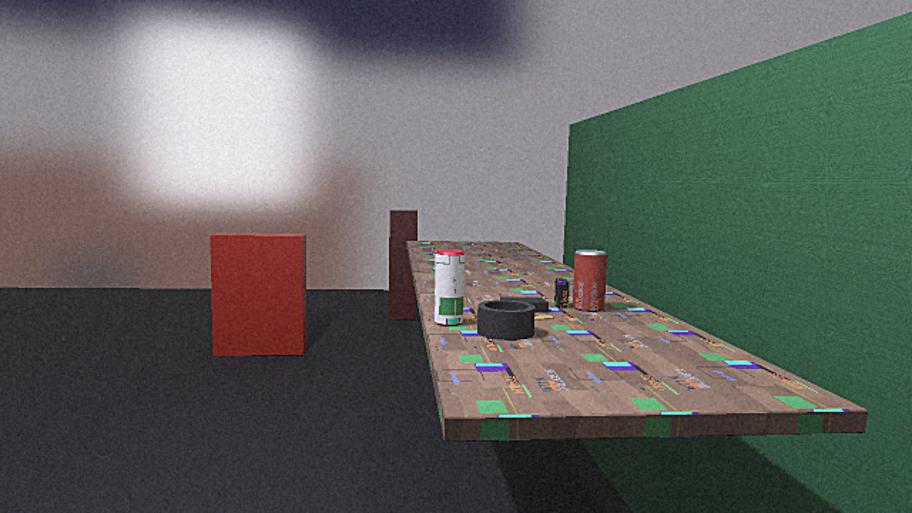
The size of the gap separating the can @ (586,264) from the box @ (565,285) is 1.0 cm.
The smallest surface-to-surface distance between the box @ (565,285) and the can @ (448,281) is 25.0 cm.
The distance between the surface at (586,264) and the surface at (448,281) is 32.2 cm.
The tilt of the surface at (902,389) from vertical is 0 degrees.
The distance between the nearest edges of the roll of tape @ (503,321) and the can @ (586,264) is 21.0 cm.
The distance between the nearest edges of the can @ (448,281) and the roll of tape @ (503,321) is 3.9 cm.
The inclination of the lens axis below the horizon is 7 degrees.
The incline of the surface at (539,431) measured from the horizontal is 89 degrees.
